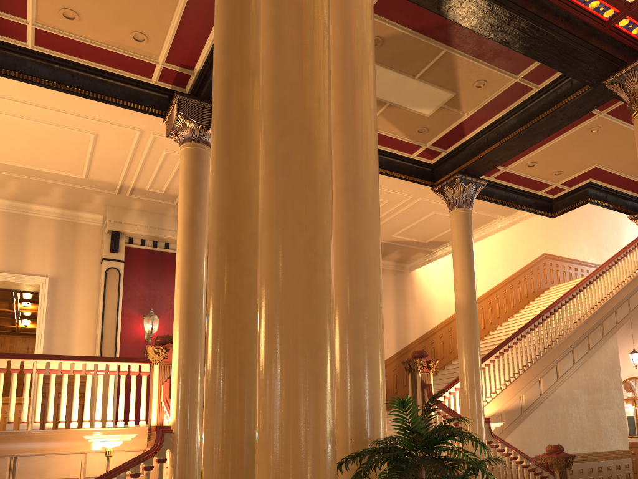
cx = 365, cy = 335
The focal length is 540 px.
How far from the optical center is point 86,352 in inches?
400

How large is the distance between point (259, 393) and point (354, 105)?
7.68ft

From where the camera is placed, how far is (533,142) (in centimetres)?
771

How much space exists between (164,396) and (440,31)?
5.36m

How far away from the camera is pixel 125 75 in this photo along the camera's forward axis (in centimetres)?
639

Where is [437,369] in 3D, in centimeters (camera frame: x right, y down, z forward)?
(204, 89, 1447)

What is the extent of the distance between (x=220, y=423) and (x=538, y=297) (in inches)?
606

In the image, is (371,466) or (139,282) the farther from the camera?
(139,282)

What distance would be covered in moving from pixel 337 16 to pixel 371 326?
2.28 meters

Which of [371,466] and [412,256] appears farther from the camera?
[412,256]

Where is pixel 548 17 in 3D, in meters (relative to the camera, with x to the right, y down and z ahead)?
(1.86, -3.25, 5.52)

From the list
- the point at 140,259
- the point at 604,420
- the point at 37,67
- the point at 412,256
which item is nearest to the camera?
the point at 37,67

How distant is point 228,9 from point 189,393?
384 centimetres

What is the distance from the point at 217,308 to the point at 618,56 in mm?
5660

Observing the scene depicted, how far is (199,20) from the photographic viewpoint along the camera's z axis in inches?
222

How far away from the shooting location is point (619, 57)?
20.1 feet

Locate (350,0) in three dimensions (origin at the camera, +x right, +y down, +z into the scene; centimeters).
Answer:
(-11, -240, 387)

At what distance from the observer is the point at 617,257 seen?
42.6 feet

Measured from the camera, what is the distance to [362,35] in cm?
384

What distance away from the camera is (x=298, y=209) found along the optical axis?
7.84ft

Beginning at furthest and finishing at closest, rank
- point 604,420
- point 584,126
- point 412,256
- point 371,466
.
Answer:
point 412,256
point 604,420
point 584,126
point 371,466

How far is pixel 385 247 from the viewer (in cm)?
1313
